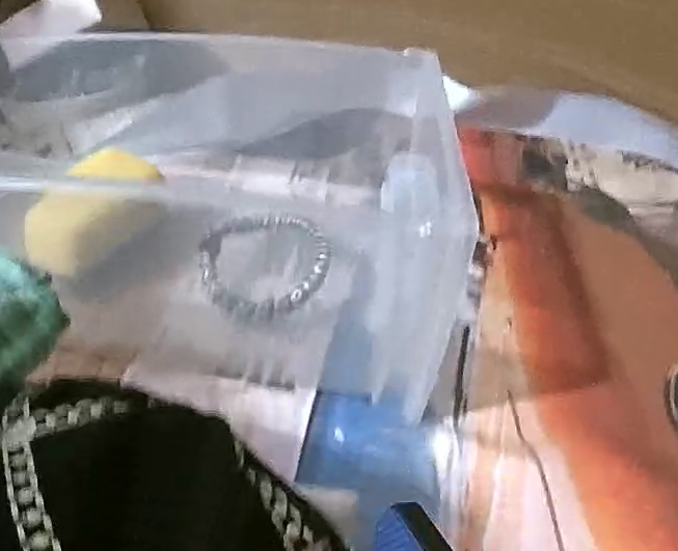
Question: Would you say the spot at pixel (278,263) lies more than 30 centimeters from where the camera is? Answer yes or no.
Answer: No.

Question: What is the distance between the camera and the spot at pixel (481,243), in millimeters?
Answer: It's about 307 millimeters away.

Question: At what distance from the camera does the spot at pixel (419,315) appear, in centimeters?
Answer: Maybe 19 centimeters.

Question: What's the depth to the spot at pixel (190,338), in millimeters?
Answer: Roughly 207 millimeters.

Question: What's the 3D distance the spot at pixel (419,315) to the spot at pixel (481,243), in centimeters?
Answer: Looks like 13 centimeters.

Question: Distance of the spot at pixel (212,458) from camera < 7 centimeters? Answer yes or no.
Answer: No.

